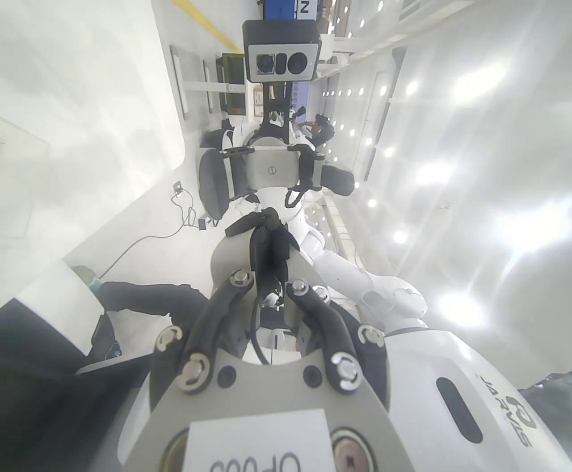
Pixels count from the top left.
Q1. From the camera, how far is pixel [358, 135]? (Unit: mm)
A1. about 6156 mm

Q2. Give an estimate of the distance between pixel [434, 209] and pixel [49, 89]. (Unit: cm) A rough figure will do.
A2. about 531 cm

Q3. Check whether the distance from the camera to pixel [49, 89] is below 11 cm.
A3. no

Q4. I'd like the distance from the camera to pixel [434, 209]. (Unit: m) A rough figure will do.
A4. about 4.15 m

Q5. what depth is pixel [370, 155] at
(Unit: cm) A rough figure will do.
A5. about 575 cm

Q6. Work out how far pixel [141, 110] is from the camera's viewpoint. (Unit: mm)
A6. about 357 mm

